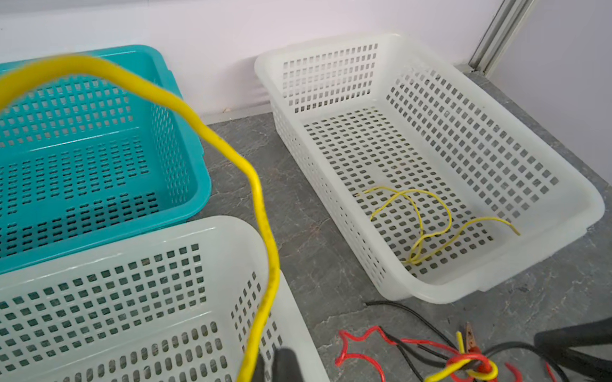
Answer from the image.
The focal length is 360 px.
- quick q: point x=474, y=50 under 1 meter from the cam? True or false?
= true
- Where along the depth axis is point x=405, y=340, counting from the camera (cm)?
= 38.9
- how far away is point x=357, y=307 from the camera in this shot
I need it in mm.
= 400
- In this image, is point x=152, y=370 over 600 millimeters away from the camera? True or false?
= false
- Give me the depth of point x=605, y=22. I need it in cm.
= 59.6
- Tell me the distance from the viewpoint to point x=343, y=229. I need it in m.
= 0.420
